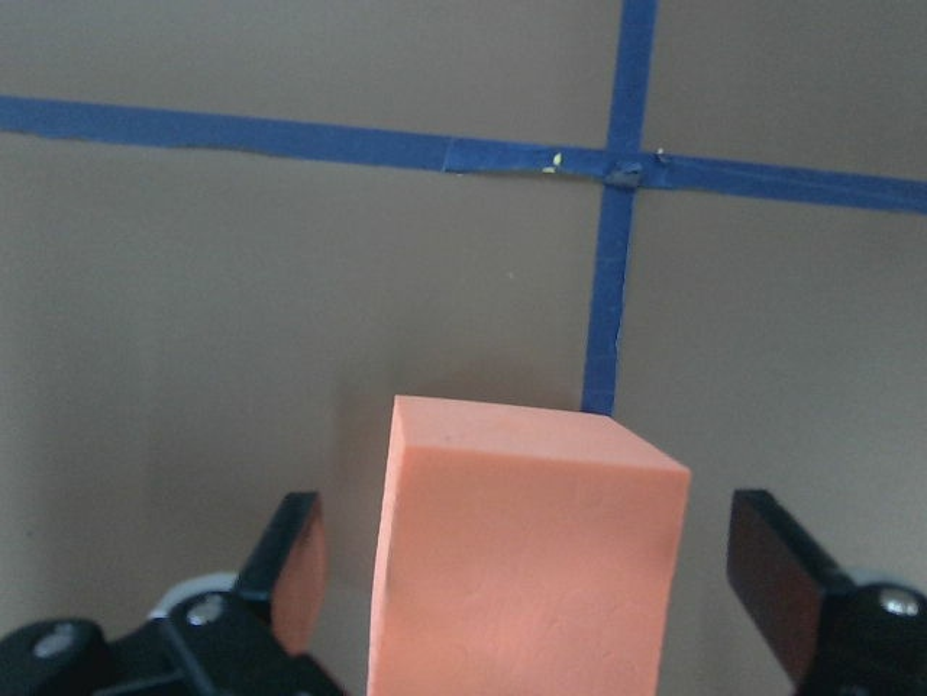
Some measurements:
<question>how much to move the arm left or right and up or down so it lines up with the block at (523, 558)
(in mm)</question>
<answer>1 mm to the left and 0 mm down</answer>
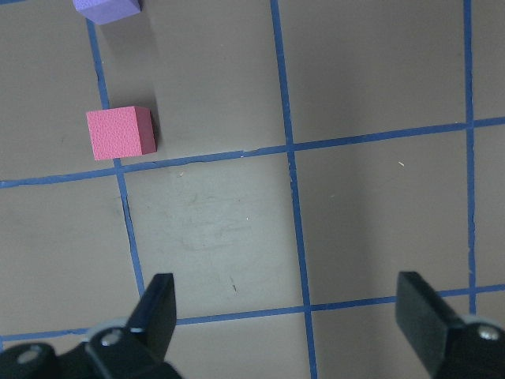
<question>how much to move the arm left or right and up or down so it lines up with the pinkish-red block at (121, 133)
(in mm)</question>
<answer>183 mm to the left and 45 mm up</answer>
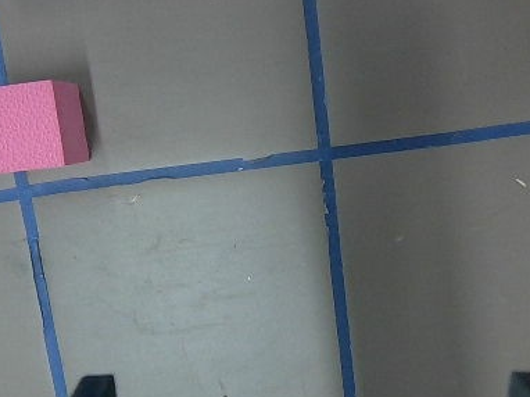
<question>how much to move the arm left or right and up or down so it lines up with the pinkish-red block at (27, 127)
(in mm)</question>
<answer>181 mm to the left and 46 mm up</answer>
